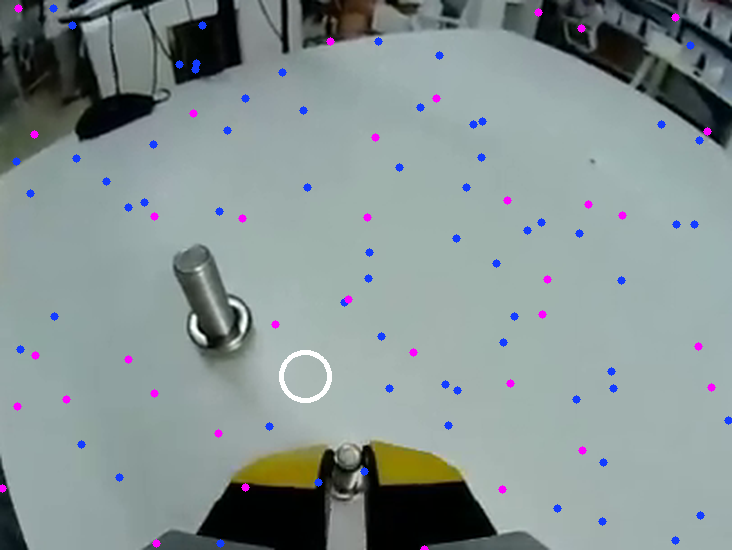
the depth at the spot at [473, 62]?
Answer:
~0.582 meters.
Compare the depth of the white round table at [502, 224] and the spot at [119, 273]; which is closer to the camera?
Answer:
The spot at [119, 273].
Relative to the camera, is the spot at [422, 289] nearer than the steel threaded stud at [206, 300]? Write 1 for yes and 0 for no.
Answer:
0
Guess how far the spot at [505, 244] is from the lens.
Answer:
~0.272 meters.
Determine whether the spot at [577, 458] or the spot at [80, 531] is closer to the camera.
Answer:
The spot at [80, 531].
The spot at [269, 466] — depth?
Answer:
~0.088 meters.
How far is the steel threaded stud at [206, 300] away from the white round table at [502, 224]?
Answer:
~0.223 meters.
